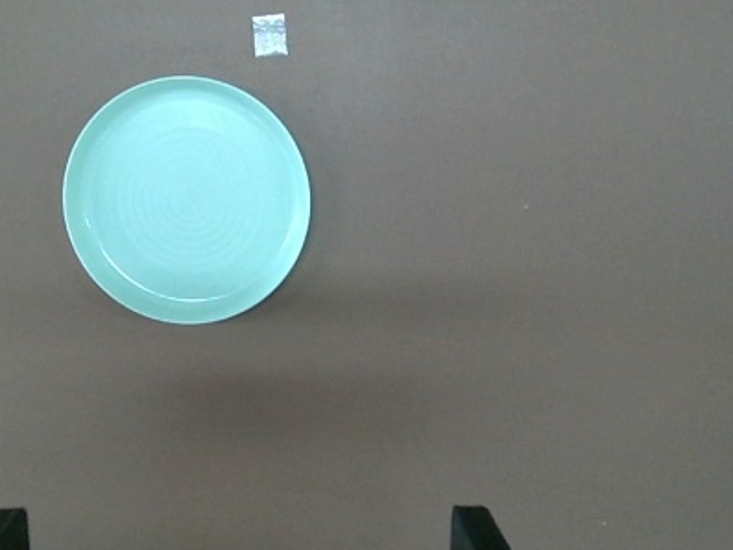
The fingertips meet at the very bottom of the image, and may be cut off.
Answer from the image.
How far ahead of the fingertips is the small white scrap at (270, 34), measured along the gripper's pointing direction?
379 mm
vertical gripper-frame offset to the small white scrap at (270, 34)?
191 mm up
